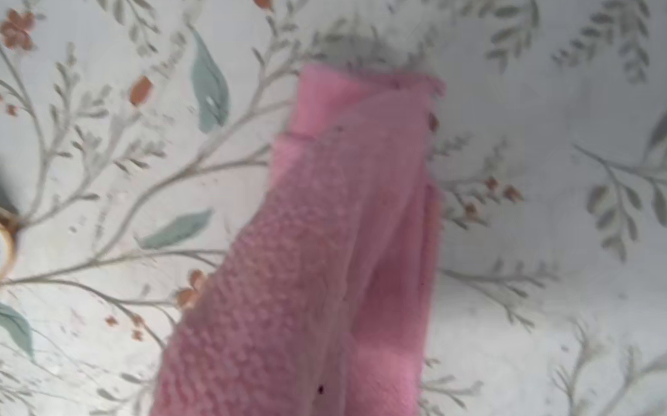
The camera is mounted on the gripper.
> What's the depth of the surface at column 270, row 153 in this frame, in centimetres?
Approx. 15.0cm
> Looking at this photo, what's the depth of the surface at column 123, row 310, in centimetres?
Approx. 14.8cm
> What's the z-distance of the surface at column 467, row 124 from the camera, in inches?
Approx. 6.1in
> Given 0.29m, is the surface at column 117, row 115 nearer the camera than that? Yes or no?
Yes
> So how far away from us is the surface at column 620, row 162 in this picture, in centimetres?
Approx. 15.6cm
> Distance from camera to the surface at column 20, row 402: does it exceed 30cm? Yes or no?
No
